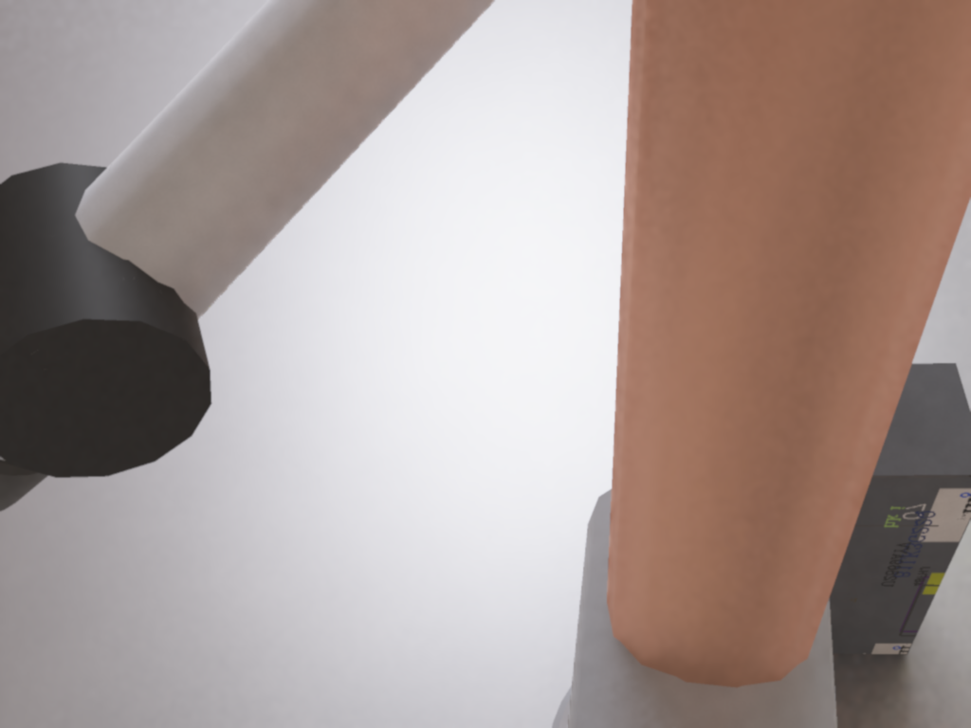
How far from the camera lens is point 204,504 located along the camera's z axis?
0.70 m

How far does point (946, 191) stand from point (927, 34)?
0.147 feet

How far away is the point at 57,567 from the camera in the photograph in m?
0.68

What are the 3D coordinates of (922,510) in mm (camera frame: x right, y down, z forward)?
(195, 65, 492)

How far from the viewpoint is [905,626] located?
57.3 cm

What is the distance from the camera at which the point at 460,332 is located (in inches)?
30.63

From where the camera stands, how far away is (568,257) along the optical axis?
32.24 inches

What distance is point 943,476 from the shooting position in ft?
1.55

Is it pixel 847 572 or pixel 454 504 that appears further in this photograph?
pixel 454 504

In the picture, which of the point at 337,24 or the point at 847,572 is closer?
the point at 337,24

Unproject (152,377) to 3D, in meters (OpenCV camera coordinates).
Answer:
(-0.096, 0.004, 0.317)

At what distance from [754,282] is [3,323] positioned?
0.652 feet

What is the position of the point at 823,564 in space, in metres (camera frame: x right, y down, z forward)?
(0.103, 0.061, 0.336)

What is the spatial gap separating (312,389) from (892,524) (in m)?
0.40

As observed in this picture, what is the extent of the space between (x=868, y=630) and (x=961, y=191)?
40.3 centimetres

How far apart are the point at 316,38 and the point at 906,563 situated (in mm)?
374

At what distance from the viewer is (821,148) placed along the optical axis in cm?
20.8

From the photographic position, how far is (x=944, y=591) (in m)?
0.62

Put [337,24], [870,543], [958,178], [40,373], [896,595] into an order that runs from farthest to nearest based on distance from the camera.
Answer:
[896,595] > [870,543] > [337,24] > [40,373] > [958,178]

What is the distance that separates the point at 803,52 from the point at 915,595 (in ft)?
1.39

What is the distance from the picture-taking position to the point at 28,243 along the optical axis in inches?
12.41

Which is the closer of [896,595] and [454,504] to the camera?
[896,595]

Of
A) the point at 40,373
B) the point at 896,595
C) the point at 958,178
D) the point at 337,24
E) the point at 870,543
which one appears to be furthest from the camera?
the point at 896,595
